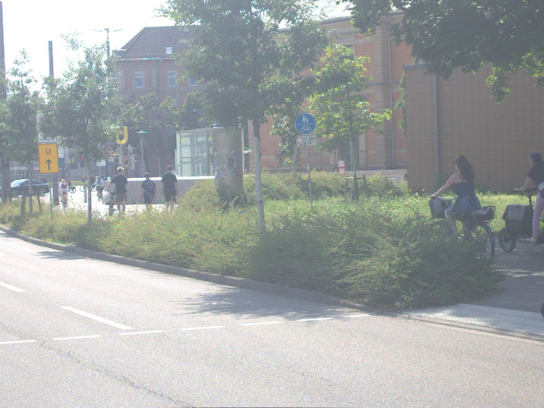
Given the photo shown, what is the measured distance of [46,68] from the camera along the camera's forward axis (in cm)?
3524

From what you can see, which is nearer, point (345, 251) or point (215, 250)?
point (345, 251)

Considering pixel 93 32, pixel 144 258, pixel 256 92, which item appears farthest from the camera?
pixel 93 32

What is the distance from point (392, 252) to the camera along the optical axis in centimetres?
1467

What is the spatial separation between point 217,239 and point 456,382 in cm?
1118

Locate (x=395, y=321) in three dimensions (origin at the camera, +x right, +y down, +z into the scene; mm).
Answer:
(1375, 1309, 13055)

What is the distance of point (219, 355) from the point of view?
1072 centimetres

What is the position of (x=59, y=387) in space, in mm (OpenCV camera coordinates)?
(-1659, 1422, 9054)

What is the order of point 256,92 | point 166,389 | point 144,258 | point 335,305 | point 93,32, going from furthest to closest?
point 93,32 → point 144,258 → point 256,92 → point 335,305 → point 166,389

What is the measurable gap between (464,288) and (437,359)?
13.1ft

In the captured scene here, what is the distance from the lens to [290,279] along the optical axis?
16.2 metres

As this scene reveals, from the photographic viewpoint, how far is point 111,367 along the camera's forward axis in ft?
33.1

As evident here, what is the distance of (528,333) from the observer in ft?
38.6

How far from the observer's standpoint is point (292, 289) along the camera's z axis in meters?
15.9

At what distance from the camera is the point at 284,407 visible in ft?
26.9

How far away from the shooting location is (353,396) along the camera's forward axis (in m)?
8.47

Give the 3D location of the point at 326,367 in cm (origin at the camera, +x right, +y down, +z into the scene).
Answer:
(46, 137, 983)

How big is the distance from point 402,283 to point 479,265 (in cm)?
145

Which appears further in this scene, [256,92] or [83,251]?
[83,251]

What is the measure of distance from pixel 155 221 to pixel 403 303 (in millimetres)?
11205

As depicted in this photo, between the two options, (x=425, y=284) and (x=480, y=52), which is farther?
(x=480, y=52)

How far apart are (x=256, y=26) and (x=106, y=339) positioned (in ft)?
25.9

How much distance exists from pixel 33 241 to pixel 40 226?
2899 millimetres
